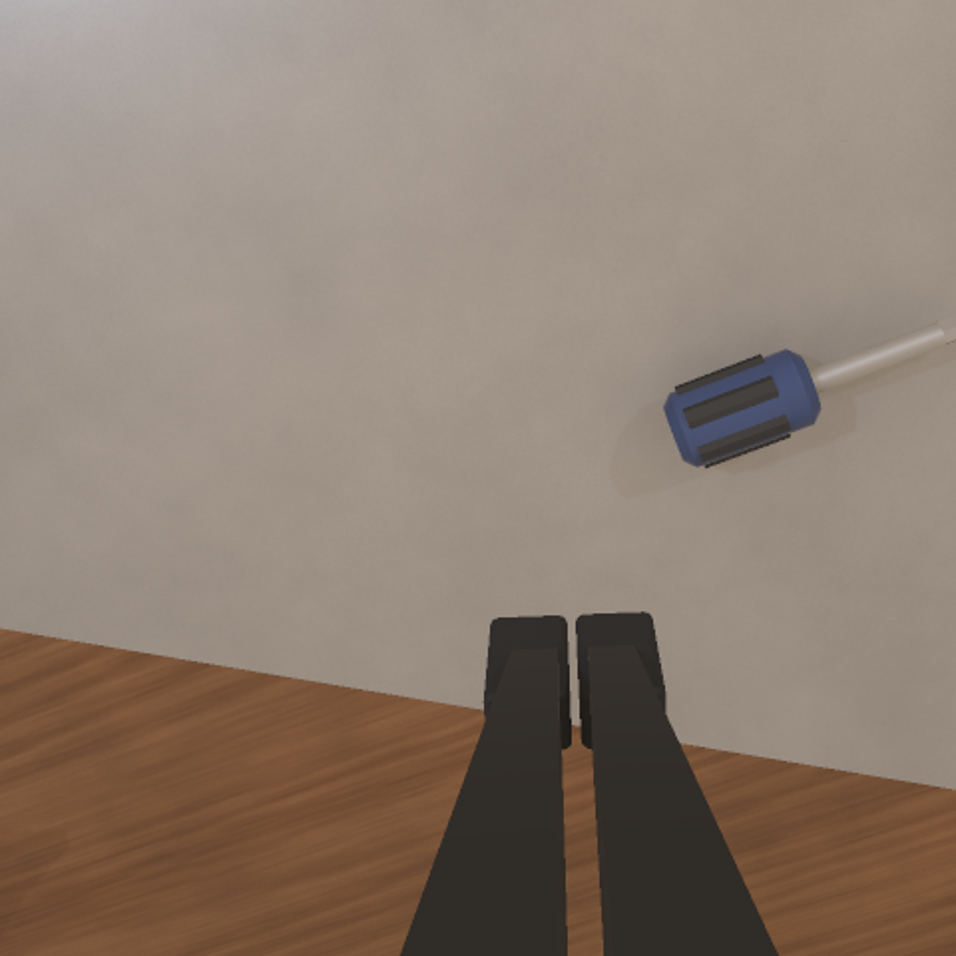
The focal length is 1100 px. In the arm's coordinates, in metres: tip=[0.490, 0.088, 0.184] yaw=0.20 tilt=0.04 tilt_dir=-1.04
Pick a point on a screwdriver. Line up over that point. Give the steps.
Screwdriver: pixel (781, 393)
Going straight down, the gripper lands at: (547, 257)
Gap right in the image ≈ 0.061 m
Gap up in the image ≈ -0.035 m
Image right, in the arm's axes = (cos(yaw), sin(yaw)) = (cos(0.20), sin(0.20)) = (0.980, 0.199)
Image up, in the arm's axes = (-sin(yaw), cos(yaw)) = (-0.199, 0.980)
Move = gap right · image right + gap up · image up = 0.061 · (0.980, 0.199) + (-0.035) · (-0.199, 0.980) = (0.067, -0.022) m
Goal = tip + move = (0.490, 0.088) + (0.067, -0.022) = (0.557, 0.066) m
Length of the move = √(0.067² + (-0.022)²) = 0.071 m
Lined up before moving (within 0.02 m)? 0.071 ≥ 0.02, so no
